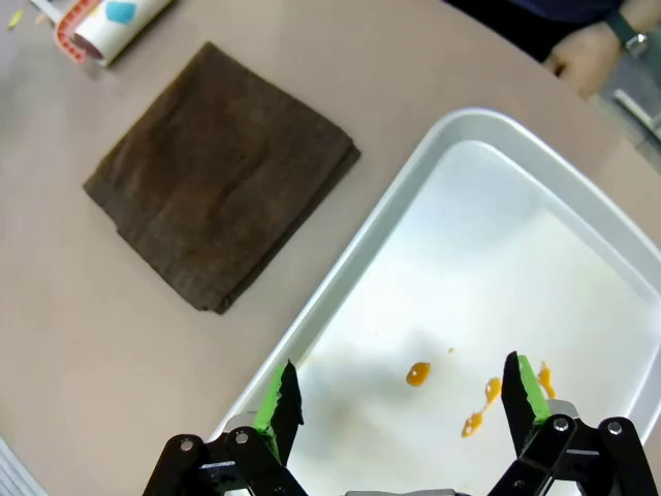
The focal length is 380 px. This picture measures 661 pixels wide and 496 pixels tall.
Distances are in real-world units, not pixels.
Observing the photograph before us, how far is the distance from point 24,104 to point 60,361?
0.889ft

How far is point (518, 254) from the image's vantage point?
24.7 centimetres

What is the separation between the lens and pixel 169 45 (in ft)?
0.928

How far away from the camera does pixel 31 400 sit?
9.34 inches

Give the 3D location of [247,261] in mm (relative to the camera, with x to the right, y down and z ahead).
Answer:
(-50, 2, 241)

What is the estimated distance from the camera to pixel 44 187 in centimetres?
26.5

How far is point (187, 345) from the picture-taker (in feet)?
0.795

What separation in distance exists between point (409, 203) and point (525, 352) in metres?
0.135

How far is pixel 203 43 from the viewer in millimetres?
282

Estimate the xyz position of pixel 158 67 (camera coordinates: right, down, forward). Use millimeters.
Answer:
(-146, -168, 279)

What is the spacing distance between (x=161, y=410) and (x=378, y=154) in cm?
24.0

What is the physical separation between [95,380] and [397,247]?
0.244 meters

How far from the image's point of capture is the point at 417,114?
26.5 cm

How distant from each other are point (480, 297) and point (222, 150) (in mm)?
208

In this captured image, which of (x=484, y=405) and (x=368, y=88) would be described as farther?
(x=368, y=88)

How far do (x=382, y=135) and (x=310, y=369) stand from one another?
171 mm

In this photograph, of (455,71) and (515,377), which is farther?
(455,71)

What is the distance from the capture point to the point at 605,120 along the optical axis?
0.264 metres

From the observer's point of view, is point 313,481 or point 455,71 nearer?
point 313,481

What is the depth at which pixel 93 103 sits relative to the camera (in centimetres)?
27.6

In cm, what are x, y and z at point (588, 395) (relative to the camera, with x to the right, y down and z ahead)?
(20.3, 10.5, 22.8)
